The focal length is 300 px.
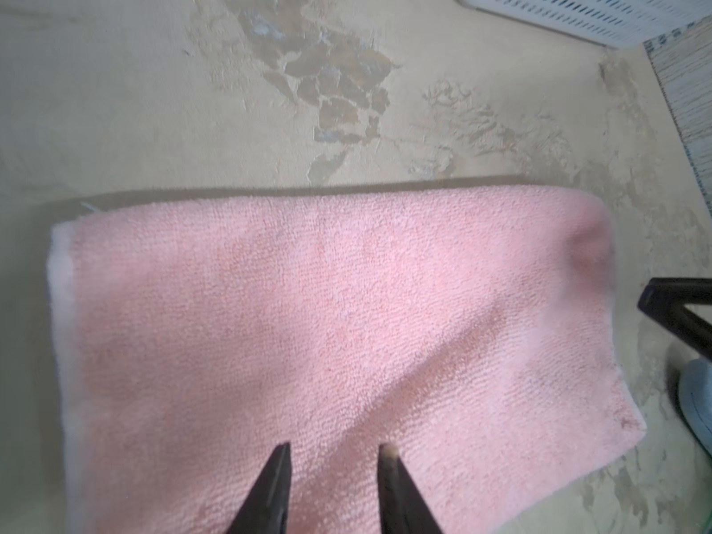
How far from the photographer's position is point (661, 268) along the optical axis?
34.6 cm

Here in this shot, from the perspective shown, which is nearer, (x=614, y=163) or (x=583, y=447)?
(x=583, y=447)

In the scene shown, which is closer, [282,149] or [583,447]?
[282,149]

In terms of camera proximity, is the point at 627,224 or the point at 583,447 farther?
the point at 627,224

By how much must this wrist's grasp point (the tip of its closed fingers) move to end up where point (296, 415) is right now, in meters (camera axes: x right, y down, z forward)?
(-0.020, 0.016, 0.043)

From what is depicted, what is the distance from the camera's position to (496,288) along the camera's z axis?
20.5 cm

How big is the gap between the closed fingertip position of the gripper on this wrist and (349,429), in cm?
5.6

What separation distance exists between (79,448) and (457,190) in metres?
0.226

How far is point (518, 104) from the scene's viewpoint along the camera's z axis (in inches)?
11.05

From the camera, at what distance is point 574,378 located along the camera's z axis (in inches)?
8.68

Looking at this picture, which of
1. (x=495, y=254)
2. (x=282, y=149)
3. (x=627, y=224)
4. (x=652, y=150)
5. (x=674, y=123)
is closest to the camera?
(x=282, y=149)

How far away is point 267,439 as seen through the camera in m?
0.130

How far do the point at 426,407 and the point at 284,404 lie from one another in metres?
0.073

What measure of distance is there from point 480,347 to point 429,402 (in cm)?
4.9

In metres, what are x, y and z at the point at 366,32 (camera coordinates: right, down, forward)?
(0.008, -0.159, 0.214)

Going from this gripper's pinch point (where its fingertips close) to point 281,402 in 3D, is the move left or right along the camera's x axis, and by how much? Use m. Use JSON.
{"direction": "left", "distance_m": 0.027}

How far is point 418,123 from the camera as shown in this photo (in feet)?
0.729

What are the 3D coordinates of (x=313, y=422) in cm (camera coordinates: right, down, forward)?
(-2.0, 6.8, 14.0)

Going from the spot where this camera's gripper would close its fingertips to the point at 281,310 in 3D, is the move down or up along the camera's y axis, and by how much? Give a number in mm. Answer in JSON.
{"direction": "up", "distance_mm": 28}

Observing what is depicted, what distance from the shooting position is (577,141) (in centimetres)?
31.5

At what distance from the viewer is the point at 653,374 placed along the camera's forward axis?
12.00 inches

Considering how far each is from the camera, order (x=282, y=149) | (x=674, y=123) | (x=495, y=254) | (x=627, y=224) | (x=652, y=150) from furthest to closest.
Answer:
(x=674, y=123), (x=652, y=150), (x=627, y=224), (x=495, y=254), (x=282, y=149)

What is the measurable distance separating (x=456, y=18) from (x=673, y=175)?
0.352m

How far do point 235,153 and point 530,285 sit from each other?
0.681ft

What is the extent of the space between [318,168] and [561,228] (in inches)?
7.52

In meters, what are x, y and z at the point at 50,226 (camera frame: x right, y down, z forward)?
(-0.130, -0.016, 0.118)

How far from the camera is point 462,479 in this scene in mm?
160
